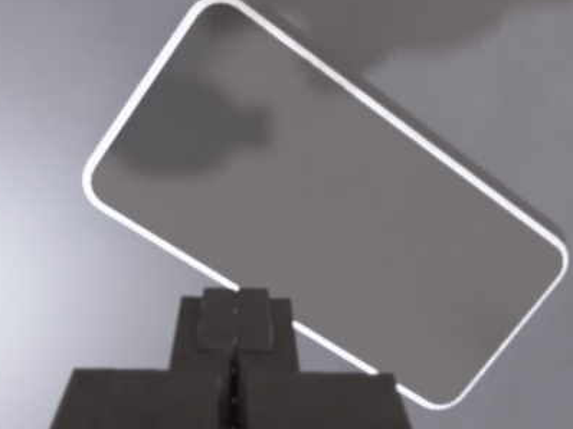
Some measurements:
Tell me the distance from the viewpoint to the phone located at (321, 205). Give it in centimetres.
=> about 21.1 cm
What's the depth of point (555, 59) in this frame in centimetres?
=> about 21.9 cm
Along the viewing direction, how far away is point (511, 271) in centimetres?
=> about 23.1 cm
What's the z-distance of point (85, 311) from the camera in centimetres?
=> about 21.7 cm
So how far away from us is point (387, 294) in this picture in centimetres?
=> about 22.5 cm
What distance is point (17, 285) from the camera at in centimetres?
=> about 21.0 cm
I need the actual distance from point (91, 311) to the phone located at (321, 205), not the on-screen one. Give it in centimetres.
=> about 8.3 cm
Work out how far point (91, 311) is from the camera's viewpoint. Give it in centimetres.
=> about 21.7 cm
